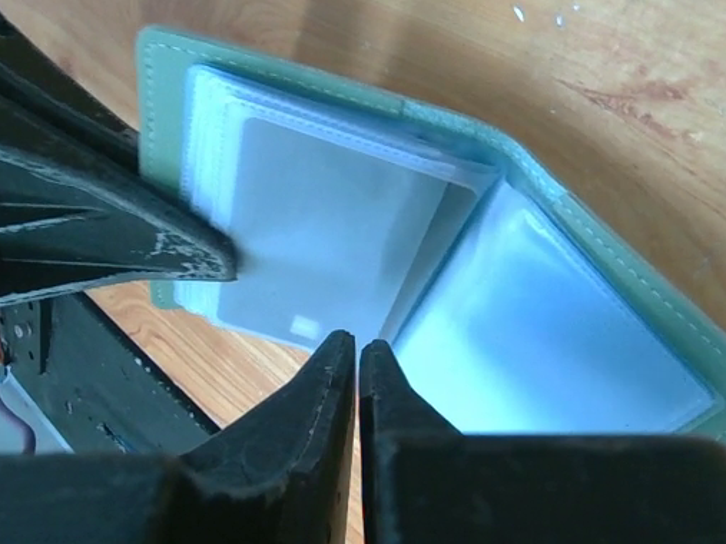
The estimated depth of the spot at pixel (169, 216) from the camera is 0.154 meters.
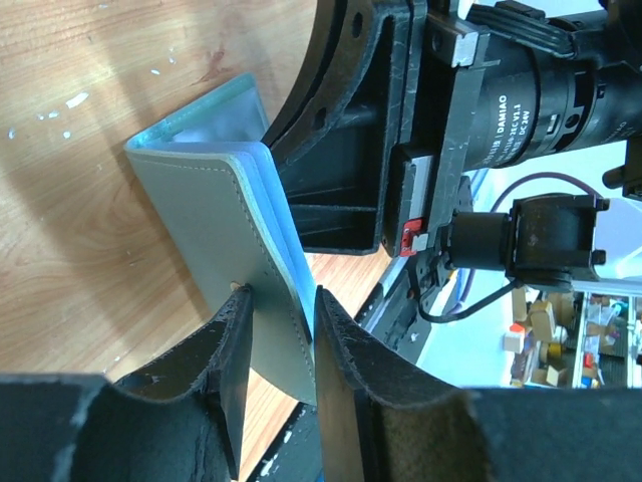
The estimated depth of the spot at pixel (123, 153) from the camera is 0.165 meters.
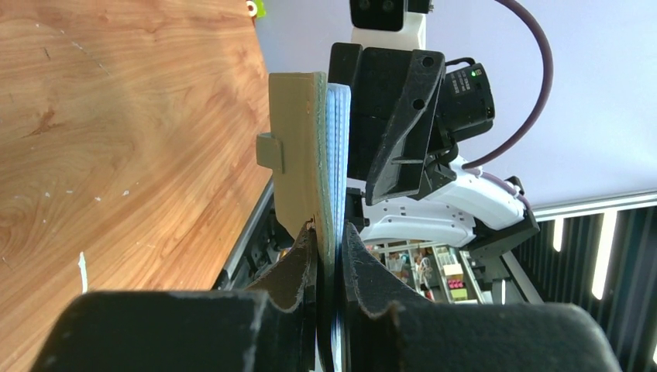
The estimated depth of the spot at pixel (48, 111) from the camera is 0.206 meters.
